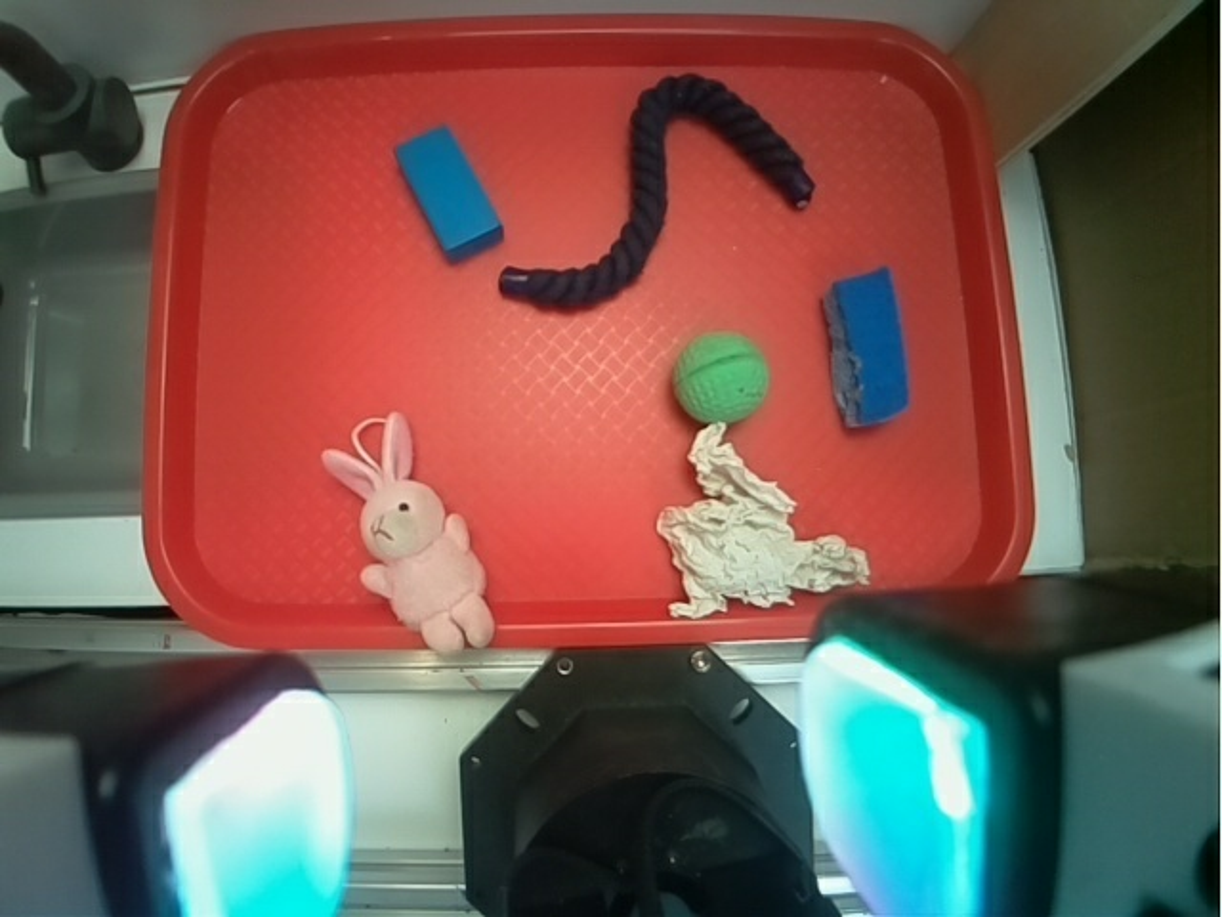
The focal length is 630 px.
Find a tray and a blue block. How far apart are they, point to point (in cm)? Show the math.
Tray: at (287, 383), depth ≈ 28.6 cm
Blue block: at (449, 191), depth ≈ 28.5 cm
Difference across the image ≈ 11.5 cm
Depth difference = 28.6 - 28.5 = 0.1 cm
Total distance = √(difference across the image² + depth difference²) = √(11.5² + 0.1²) = 11.5 cm
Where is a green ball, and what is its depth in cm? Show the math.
Pixel: (722, 377)
Edges: (673, 379), (770, 379)
Span in pixels = 770 - 673 = 97 px
True span ≈ 4.1 cm
Depth = focal length · true span / span in pixels = 630 · 4.1 / 97 = 26.6 cm
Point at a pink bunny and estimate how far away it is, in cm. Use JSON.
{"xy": [411, 535], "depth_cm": 25.0}
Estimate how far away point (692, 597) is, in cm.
27.3
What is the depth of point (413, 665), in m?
0.280
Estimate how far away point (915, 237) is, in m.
0.296
